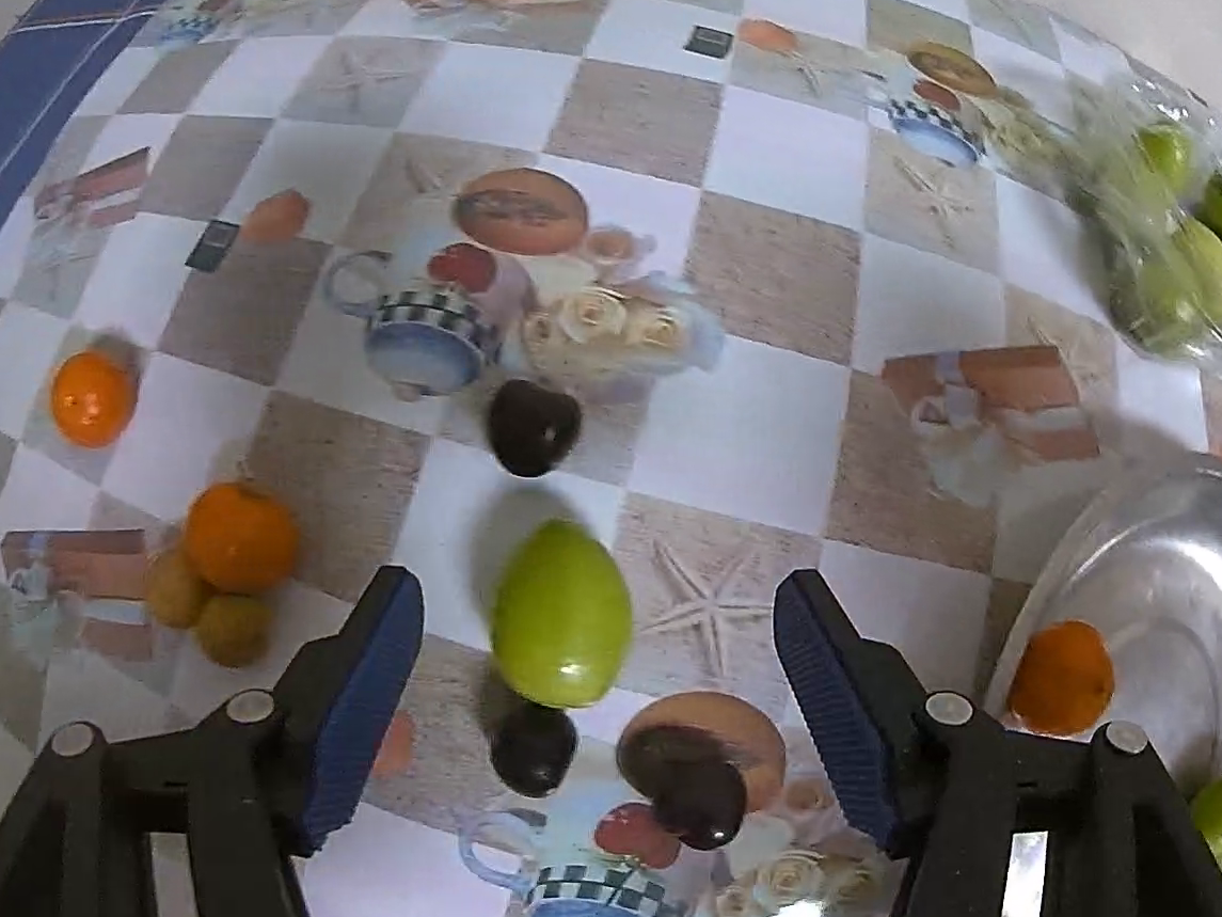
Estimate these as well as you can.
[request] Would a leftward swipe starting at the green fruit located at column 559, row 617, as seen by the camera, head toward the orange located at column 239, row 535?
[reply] yes
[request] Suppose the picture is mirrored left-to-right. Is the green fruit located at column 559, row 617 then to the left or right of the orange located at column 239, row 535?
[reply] left
